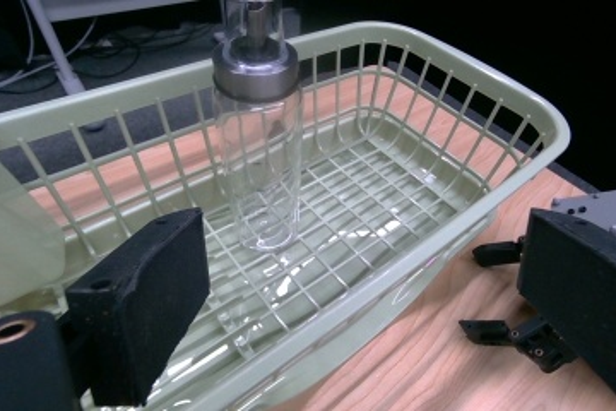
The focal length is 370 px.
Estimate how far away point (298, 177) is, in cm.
28.6
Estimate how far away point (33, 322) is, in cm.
5.9
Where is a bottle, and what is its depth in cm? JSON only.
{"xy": [257, 93], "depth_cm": 21.0}
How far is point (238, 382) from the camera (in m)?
0.142
